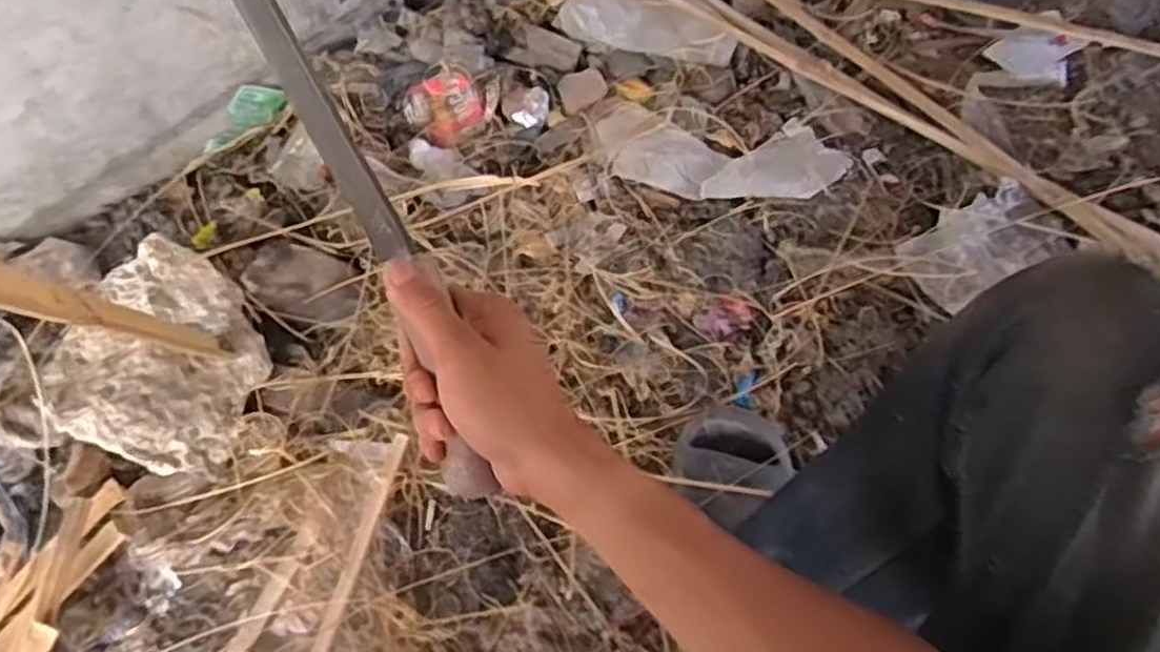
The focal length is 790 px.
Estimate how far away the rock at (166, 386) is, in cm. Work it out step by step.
Edges: (203, 255), (106, 452)
Physical size ≈ 23.2 cm
Size in the image = √((203 - 106)² + (452 - 255)²) = 220 px
Depth = focal length × physical size / size in the image = 790 × 23.2 / 220 = 83.3 cm
